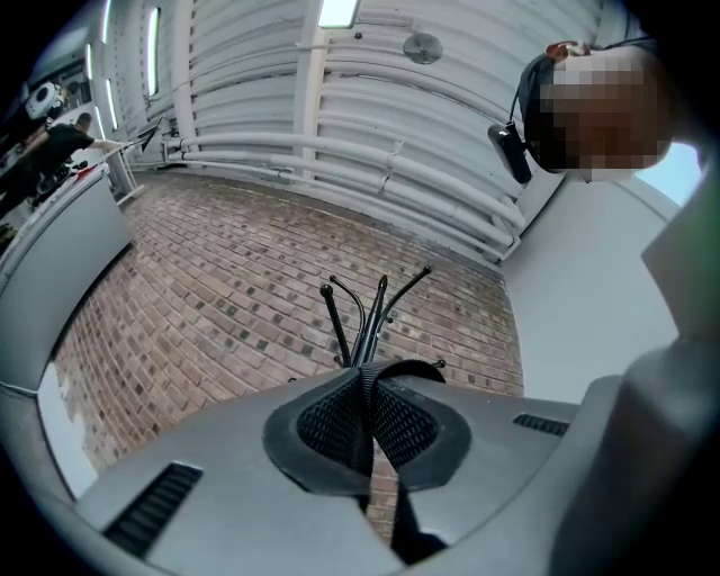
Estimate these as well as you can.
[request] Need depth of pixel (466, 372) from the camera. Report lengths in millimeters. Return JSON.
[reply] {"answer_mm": 653}
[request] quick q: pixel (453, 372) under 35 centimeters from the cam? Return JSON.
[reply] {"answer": false}
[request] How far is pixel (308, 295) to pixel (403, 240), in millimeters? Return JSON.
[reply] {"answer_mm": 768}
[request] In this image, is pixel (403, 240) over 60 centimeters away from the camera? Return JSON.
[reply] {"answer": true}
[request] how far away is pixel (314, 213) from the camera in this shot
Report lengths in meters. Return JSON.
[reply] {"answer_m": 1.133}
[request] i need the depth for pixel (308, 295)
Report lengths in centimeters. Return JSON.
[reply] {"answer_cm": 73.7}
